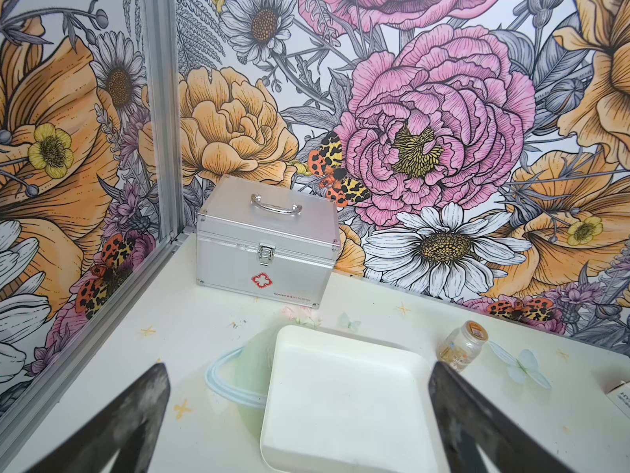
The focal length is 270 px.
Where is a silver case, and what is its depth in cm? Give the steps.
Position in the image: (241, 229)
Edges: (197, 226), (338, 256)
Apparent span = sqrt((338 - 197)^2 + (256 - 226)^2) = 144 px
Real span ≈ 24.9 cm
Distance = focal length * real span / apparent span = 270 * 24.9 / 144 = 46.7 cm
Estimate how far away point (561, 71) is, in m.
0.414
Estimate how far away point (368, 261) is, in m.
0.660
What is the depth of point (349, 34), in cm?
43.3
